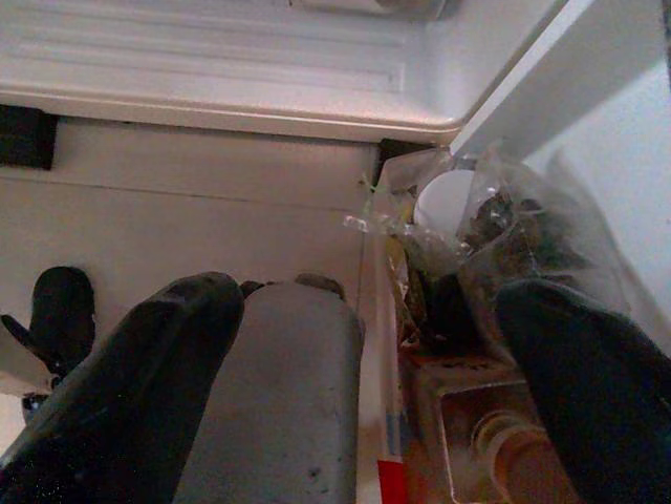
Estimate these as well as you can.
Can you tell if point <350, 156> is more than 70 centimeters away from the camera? No.
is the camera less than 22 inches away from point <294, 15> Yes.
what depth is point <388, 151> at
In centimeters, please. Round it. 52 centimeters.
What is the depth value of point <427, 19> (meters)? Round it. 0.45 meters.
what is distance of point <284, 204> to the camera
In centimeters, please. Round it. 53 centimeters.
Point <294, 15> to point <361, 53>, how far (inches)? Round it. 3 inches.
